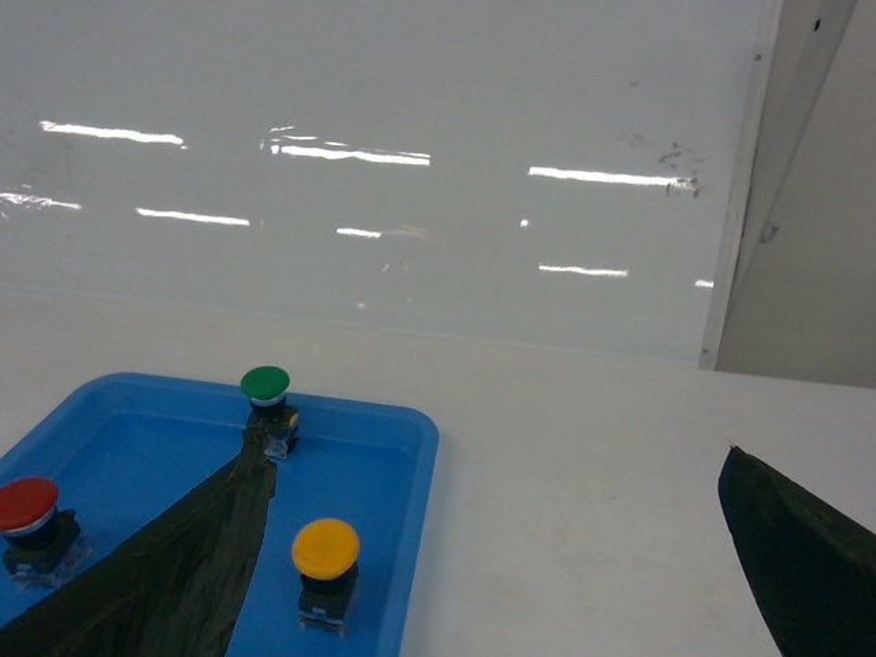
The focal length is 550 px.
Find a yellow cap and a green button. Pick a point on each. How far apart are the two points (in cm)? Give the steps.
Yellow cap: pixel (326, 544), depth ≈ 31.8 cm
Green button: pixel (266, 382), depth ≈ 43.3 cm
Gap in the image plane ≈ 11.2 cm
Depth gap = 43.3 - 31.8 = 11.5 cm
Straight-line distance = √(gap in the image plane² + depth gap²) = √(11.2² + 11.5²) = 16.1 cm
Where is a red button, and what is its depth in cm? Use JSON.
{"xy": [29, 498], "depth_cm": 33.3}
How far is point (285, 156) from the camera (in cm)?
62.0
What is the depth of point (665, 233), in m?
0.61
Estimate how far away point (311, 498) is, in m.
0.43
